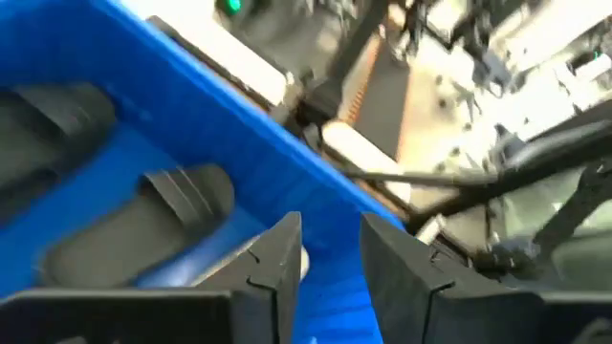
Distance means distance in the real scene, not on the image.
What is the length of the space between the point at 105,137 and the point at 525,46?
13.136 ft

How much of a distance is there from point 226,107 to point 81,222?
10.09 inches

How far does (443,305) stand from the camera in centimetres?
5.5

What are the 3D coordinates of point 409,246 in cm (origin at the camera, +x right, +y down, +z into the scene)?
(2.5, 1.8, 7.7)

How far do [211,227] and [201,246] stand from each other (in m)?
0.09

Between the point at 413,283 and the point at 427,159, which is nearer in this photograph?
the point at 413,283

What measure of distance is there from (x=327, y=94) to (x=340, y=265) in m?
0.32

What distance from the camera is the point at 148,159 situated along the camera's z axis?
0.51 meters

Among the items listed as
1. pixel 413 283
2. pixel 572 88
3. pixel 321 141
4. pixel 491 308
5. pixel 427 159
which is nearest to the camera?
pixel 491 308

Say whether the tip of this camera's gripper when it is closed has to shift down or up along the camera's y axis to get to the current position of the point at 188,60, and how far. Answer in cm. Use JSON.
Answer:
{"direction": "up", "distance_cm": 16.5}

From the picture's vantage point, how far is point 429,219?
68.3cm

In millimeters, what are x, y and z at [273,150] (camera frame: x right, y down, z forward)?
(-48, -33, 426)

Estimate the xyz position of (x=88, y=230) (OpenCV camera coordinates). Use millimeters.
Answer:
(-261, 67, 364)

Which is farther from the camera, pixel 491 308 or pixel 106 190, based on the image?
pixel 106 190

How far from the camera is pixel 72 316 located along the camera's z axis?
0.03 m

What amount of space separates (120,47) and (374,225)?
1.474ft

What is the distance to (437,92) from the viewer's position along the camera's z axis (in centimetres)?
313.5

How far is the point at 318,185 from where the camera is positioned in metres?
0.44

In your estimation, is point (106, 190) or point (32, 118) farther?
point (106, 190)

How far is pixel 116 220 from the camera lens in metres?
0.38

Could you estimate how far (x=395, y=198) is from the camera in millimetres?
723

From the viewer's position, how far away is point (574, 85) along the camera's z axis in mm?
3157

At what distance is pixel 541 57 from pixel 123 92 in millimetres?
4001

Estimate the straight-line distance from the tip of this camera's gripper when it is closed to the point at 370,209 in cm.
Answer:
34.1

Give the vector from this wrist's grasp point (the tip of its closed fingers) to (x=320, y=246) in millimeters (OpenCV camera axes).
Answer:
(12, 106, 433)

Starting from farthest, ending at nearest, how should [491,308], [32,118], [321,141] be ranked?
[321,141] > [32,118] > [491,308]

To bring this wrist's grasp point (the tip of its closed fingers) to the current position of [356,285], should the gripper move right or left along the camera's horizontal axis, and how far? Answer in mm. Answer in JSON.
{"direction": "right", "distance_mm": 62}
